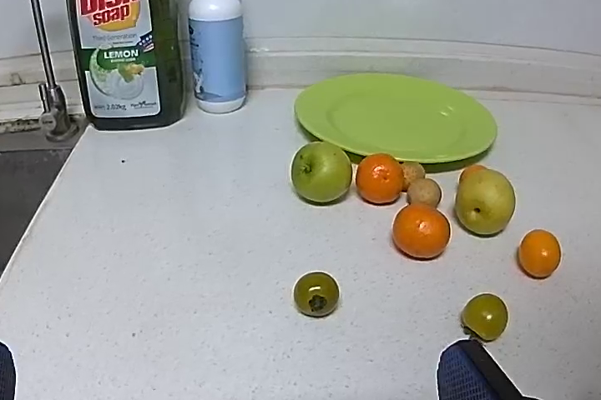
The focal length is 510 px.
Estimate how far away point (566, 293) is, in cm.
30.9
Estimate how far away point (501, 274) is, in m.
0.333
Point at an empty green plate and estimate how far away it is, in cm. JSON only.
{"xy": [396, 119], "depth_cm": 54.0}
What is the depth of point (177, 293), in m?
0.341
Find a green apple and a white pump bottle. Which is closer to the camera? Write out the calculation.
Green apple: pixel (320, 172), depth ≈ 39.7 cm
White pump bottle: pixel (218, 48), depth ≈ 53.4 cm
Depths: 39.7 < 53.4
Closer: green apple
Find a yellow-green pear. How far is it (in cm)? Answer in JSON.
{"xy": [485, 202], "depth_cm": 35.2}
